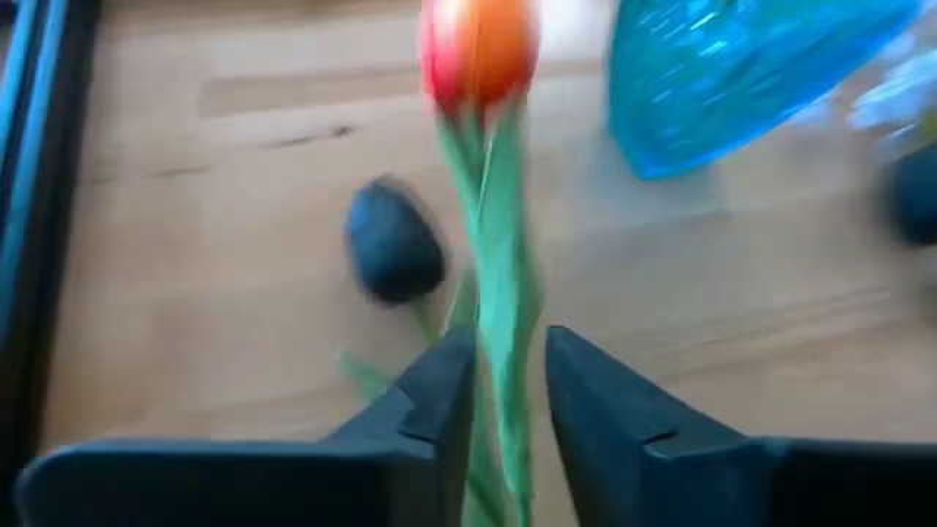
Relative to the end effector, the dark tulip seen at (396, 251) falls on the left.
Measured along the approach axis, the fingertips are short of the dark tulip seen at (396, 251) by 6.8 cm.
